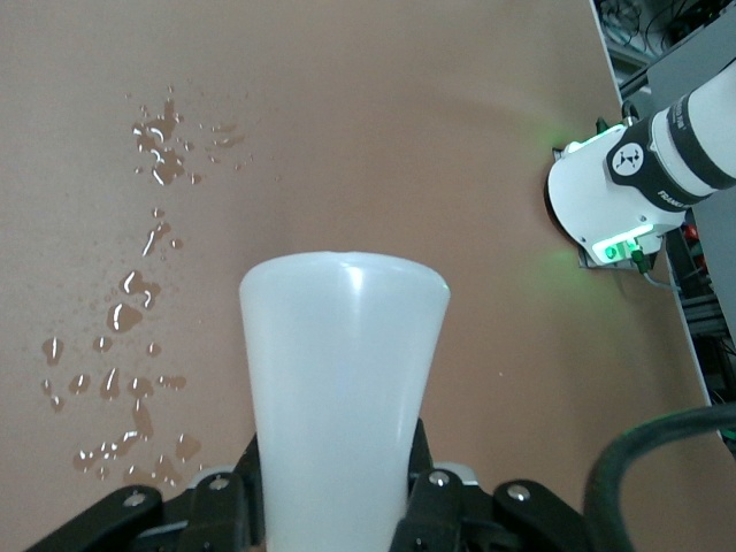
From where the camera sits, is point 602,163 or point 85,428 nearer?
point 85,428

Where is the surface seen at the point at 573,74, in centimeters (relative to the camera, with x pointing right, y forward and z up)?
(33.9, 73.8, 34.1)

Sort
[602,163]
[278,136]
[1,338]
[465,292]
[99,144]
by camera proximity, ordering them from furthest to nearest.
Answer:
1. [602,163]
2. [465,292]
3. [278,136]
4. [99,144]
5. [1,338]

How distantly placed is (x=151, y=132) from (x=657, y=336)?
70.1 cm

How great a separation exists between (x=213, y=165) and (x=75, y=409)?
238 millimetres

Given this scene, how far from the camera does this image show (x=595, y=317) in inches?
23.49

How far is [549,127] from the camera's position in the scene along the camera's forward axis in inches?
26.40

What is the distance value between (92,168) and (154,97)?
0.309ft

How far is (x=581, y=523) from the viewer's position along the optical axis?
0.097m

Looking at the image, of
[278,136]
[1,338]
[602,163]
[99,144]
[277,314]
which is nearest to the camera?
[277,314]

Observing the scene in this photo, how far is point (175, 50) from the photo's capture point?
44.2 centimetres

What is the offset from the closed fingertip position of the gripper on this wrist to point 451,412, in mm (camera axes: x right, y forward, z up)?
(95, 297, -80)

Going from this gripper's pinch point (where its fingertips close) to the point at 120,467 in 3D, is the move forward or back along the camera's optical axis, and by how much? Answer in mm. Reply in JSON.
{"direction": "forward", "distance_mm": 164}

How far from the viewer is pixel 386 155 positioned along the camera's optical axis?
52.0cm

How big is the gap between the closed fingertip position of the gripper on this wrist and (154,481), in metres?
0.248

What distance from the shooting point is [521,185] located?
0.607m

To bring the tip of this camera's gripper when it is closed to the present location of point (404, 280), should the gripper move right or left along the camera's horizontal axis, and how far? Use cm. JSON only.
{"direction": "right", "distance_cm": 2.1}

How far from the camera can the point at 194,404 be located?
36.1cm

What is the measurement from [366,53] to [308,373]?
0.523m

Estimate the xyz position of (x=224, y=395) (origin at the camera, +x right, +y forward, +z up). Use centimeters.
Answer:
(-12.2, 37.3, -9.8)

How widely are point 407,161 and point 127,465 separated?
1.351ft

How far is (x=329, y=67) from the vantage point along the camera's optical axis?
1.705ft

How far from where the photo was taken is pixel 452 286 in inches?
20.00

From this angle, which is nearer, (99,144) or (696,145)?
(99,144)

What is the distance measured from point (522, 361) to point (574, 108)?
0.444m

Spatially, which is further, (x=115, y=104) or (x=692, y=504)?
(x=692, y=504)

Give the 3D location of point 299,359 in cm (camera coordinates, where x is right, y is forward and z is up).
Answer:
(-2.1, 12.8, -2.4)
